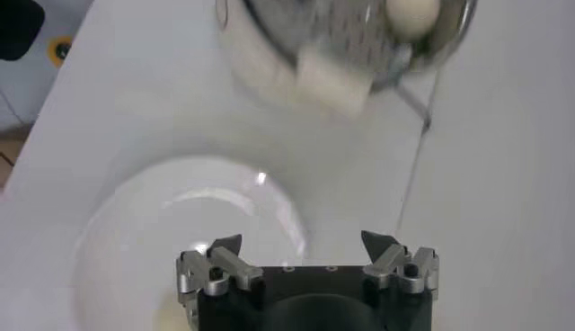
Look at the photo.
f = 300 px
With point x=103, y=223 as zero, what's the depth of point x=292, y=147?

~4.6 in

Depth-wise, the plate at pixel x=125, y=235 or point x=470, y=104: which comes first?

The plate at pixel x=125, y=235

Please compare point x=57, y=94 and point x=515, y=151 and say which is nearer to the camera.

Point x=57, y=94

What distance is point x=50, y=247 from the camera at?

~14.1 in

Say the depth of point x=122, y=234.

~15.1 in

